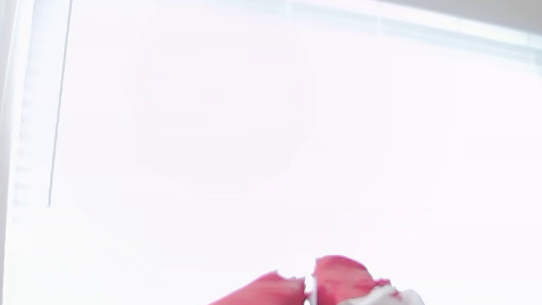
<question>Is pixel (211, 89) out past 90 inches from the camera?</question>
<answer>No</answer>
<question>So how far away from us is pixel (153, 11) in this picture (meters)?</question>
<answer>Roughly 1.613 meters</answer>
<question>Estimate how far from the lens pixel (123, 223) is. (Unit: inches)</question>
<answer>Roughly 57.5 inches</answer>
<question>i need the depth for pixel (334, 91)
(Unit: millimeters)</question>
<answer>Roughly 1686 millimeters</answer>
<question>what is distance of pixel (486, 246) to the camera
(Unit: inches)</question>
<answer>Roughly 66.0 inches</answer>
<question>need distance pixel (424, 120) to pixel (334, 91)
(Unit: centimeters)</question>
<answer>Roughly 21.0 centimeters</answer>
